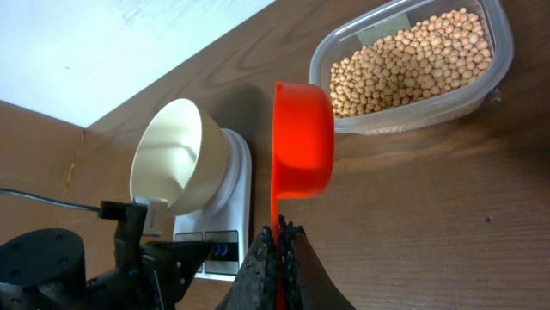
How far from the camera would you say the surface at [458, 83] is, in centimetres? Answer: 21.4 centimetres.
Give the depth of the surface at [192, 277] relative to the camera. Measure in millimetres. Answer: I'd estimate 347 millimetres.
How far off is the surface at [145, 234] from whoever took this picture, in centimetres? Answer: About 29.8 centimetres from the camera.
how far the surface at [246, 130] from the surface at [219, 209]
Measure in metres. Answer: Just about 0.131 metres.
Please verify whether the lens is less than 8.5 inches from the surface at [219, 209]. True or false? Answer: False.
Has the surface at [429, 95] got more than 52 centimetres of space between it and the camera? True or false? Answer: False.
